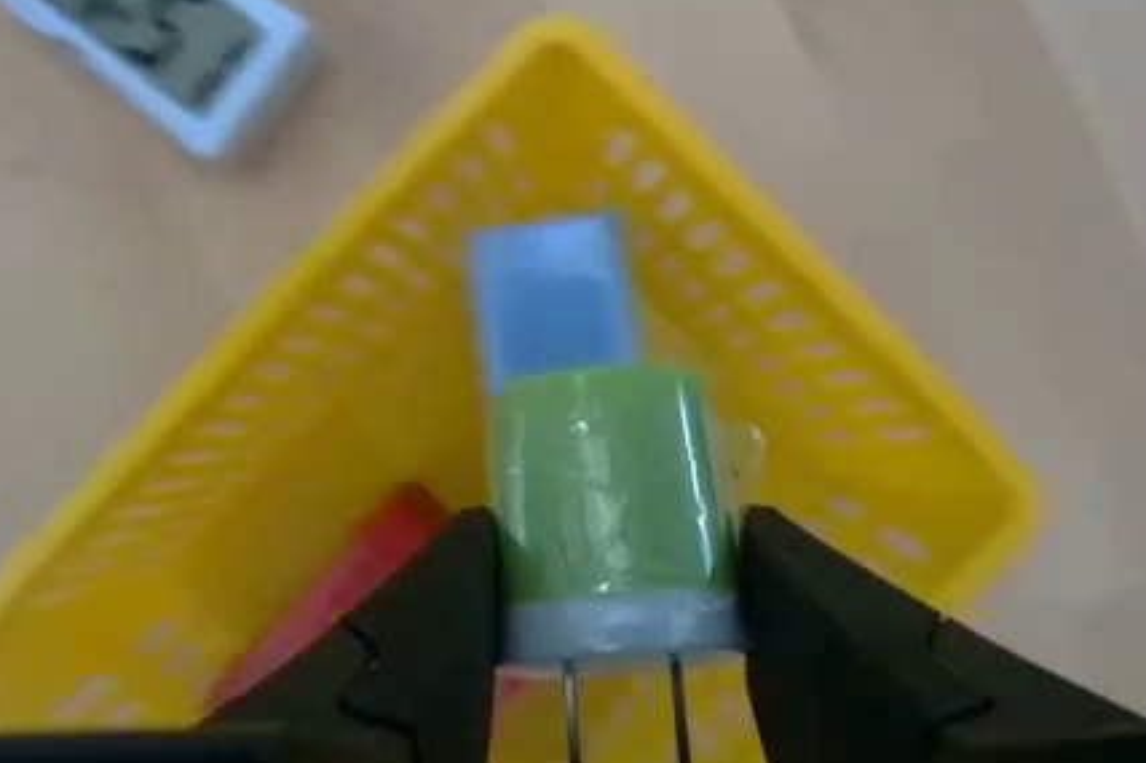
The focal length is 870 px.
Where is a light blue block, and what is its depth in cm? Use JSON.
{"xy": [550, 269], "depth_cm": 14.2}
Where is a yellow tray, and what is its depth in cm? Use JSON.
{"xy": [322, 410], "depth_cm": 18.3}
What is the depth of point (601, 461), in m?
0.10
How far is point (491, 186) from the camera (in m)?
0.15
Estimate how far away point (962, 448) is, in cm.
13.8
